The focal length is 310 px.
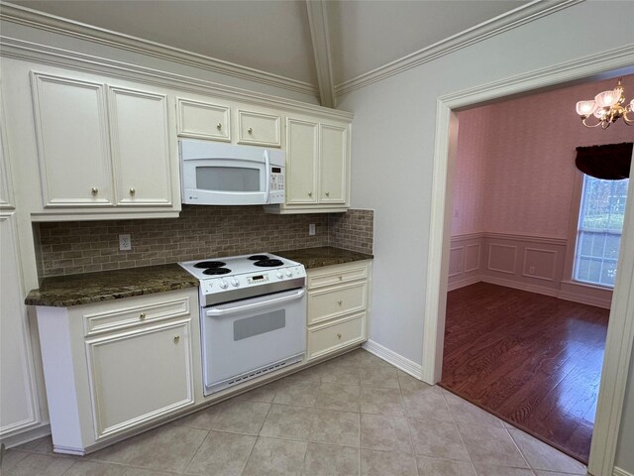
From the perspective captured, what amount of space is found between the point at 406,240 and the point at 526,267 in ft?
11.6

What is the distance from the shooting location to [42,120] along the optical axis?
5.56ft

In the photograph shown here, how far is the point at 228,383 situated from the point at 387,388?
1.21 m

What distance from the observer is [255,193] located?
2342mm

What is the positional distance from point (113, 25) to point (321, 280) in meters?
2.27

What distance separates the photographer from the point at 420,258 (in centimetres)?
247

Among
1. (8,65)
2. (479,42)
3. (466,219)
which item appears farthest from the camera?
(466,219)

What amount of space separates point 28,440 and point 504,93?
355 cm

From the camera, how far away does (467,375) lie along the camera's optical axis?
8.50 ft

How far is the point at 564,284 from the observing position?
4.56 meters

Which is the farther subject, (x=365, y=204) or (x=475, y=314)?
(x=475, y=314)

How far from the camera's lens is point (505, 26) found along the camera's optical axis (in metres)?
1.83

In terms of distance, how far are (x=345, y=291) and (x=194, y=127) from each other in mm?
1758

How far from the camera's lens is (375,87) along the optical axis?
106 inches

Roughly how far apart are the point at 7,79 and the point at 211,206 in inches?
53.0

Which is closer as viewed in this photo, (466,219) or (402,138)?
(402,138)

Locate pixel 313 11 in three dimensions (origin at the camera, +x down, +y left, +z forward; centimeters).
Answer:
(-159, 2, 220)

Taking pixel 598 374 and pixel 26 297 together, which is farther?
pixel 598 374

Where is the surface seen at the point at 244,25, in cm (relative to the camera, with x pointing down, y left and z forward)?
(-153, 52, 225)

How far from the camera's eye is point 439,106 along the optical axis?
2.23 meters

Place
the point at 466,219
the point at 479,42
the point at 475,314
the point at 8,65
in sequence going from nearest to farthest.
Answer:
the point at 8,65, the point at 479,42, the point at 475,314, the point at 466,219

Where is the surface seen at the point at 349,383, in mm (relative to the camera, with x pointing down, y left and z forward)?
(1160, -257, 2496)

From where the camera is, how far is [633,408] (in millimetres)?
1532
